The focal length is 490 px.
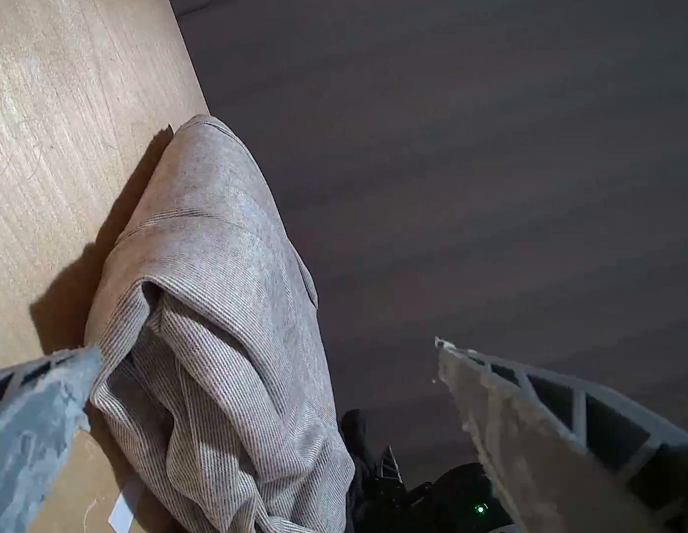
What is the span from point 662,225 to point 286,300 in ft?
3.90

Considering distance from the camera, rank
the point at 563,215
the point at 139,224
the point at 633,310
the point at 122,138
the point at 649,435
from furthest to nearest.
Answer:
the point at 633,310
the point at 563,215
the point at 122,138
the point at 139,224
the point at 649,435

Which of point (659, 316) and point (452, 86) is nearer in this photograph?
point (452, 86)

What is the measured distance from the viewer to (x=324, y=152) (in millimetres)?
1004

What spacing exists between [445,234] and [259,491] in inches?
36.80

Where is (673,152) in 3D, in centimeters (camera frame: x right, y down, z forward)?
(75.9, -25.0, 107.2)

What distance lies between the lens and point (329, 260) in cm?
111.0

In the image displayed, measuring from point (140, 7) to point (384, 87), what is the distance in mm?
680

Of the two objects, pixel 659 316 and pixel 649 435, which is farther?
pixel 659 316

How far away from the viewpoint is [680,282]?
1.21 m

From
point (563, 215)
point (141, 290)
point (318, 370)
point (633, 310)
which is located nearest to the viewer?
point (141, 290)

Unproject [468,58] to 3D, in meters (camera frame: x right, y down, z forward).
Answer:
(0.257, -0.413, 0.949)

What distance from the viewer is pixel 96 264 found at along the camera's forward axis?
22.0 cm

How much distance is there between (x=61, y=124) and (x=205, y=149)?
8.8 centimetres

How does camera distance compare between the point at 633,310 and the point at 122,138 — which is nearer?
the point at 122,138

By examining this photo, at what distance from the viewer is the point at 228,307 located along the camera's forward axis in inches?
7.13

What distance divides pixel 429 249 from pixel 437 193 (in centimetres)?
13.2

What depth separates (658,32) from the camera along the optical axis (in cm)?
95.8

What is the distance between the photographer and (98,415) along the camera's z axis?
19.4 centimetres

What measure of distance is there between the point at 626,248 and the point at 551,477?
49.50 inches

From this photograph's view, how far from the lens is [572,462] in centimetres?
7.4

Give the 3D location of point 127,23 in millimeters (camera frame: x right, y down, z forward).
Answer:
(-155, -176, 315)

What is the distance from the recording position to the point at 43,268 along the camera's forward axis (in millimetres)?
180
